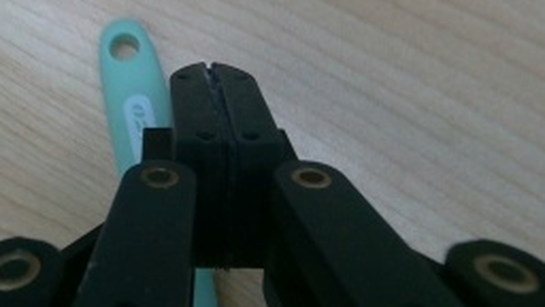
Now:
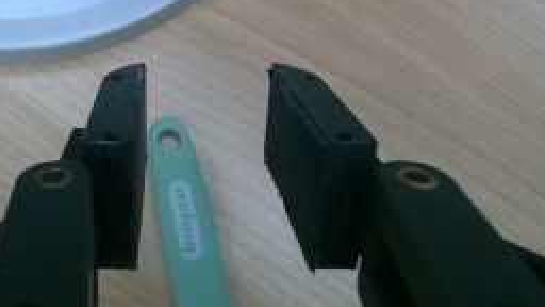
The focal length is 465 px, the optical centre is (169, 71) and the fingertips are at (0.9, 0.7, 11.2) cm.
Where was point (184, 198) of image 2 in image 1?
[143, 117]
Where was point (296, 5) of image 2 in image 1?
out of view
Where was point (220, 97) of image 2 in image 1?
out of view
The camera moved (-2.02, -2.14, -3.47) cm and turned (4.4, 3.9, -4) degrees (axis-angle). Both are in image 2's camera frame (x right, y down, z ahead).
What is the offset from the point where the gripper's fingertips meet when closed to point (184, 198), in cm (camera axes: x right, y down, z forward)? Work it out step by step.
Match in image 1: (143, 117)
Lens distortion: small
With the camera's turn undone = (143, 117) rotated by (-4.4, -3.9, 4) degrees = (106, 151)
Shift in x = 106 - 184 = -78 px
Pixels from centre = 106 - 169 = -63 px
Depth = (focal length * move right - pixels from centre * move ahead) / shift = (465 * (-2.02) - (-63) * (-3.47)) / (-78) = (-939.3 - 218.61) / (-78) = -1157.91 / (-78) = 14.8 cm
Right of the camera = (x - centre x) * depth / focal length = (184 - 169) * 14.8 / 465 = 0.5 cm
Down from the camera = (y - centre y) * depth / focal length = (198 - 71) * 14.8 / 465 = 4.0 cm
From the fingertips = (right, down, depth) - fingertips = (0.5, 4.0, 14.8) - (0.9, 0.7, 11.2) = (-0.4, 3.3, 3.6) cm
Between the fingers? no
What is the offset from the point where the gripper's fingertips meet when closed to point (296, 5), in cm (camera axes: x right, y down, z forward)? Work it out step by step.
Match in image 1: out of view, so can't triangulate
Depth by eye ≈ 18.4 cm
Right of the camera = (x - centre x) * depth / focal length = (296 - 169) * 18.4 / 465 = 5.0 cm
Down from the camera = (y - centre y) * depth / focal length = (5 - 71) * 18.4 / 465 = -2.6 cm
From the fingertips = (right, down, depth) - fingertips = (5.0, -2.6, 18.4) - (0.9, 0.7, 11.2) = (4.1, -3.3, 7.2) cm
Between the fingers? no
